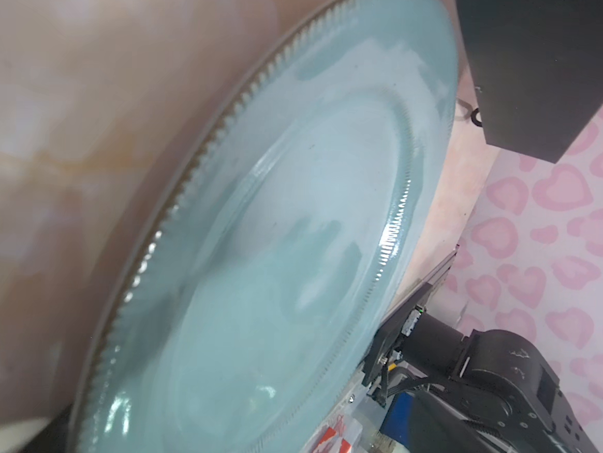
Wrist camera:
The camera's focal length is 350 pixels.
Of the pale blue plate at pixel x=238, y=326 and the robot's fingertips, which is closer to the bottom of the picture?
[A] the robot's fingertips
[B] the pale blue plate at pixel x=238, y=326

A

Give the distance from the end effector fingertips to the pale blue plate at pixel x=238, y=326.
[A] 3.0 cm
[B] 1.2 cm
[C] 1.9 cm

A

